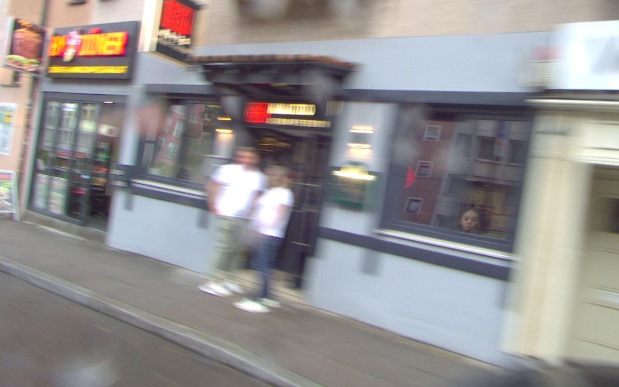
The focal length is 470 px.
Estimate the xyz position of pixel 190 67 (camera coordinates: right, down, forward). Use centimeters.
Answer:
(-164, -170, 687)

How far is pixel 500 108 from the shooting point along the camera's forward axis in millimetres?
4729

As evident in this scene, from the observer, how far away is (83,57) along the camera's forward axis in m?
9.61

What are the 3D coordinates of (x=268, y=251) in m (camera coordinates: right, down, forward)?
(-0.46, 0.66, 5.58)

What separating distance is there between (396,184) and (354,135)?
871 mm

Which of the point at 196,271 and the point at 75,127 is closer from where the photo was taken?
the point at 196,271

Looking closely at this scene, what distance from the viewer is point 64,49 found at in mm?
10129

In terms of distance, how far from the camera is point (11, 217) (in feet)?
36.4

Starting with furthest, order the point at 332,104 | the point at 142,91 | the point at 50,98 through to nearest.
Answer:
the point at 50,98, the point at 142,91, the point at 332,104

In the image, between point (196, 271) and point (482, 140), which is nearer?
point (196, 271)

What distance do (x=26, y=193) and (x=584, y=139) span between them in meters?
11.0

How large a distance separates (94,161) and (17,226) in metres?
2.34

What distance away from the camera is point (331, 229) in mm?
5915

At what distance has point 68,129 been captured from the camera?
10739mm

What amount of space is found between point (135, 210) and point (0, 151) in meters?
5.42

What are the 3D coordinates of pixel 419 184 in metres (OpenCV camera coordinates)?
(2.74, -0.21, 11.36)

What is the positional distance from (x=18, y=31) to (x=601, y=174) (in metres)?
10.9

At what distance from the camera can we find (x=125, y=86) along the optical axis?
8982mm

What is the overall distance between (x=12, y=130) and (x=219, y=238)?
8.01 m

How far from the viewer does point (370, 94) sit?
574 centimetres

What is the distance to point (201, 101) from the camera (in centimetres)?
780

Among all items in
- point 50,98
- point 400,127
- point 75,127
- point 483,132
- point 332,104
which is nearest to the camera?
point 400,127
